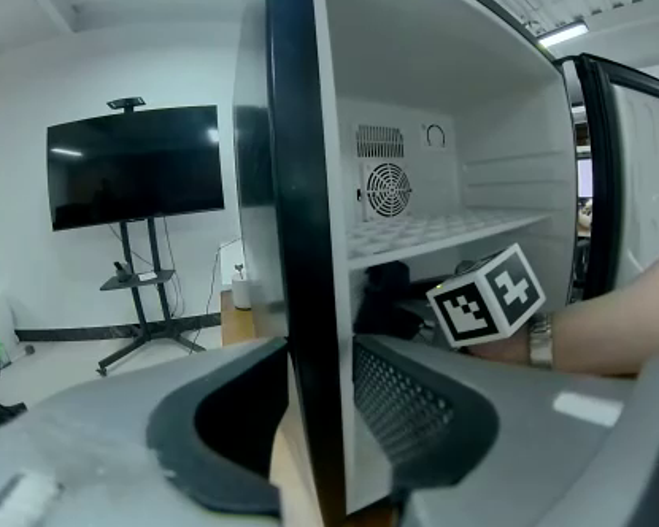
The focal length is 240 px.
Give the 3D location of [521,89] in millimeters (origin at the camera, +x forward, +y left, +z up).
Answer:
(238, -290, 239)

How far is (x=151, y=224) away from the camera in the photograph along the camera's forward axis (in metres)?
1.425

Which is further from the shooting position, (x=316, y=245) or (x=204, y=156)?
(x=204, y=156)

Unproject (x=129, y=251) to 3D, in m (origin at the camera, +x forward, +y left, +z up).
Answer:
(1.416, 1.428, 0.029)

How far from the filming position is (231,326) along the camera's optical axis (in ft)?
1.944

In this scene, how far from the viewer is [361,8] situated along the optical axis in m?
0.116

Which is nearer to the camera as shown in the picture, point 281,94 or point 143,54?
point 281,94

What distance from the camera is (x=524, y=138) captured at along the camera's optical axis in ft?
0.896

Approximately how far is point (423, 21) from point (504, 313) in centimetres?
25.9

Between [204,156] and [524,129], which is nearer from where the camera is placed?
[524,129]

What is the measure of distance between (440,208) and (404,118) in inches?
6.76

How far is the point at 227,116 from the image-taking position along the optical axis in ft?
5.478

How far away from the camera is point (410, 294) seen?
35.9cm

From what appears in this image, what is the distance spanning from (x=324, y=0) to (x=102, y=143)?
6.109 feet

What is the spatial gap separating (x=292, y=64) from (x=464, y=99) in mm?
366

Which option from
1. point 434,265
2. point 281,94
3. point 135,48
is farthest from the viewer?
point 135,48

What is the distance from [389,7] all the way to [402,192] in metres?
0.257

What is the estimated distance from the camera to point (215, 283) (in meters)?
1.883

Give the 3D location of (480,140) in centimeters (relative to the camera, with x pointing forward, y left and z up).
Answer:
(34.0, -26.5, 20.2)

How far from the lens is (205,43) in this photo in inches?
55.26

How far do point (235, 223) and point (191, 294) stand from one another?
70.3 centimetres

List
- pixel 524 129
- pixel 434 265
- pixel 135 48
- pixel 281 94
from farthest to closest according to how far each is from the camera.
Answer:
pixel 135 48, pixel 434 265, pixel 524 129, pixel 281 94

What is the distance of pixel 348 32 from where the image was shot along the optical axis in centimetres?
14.6
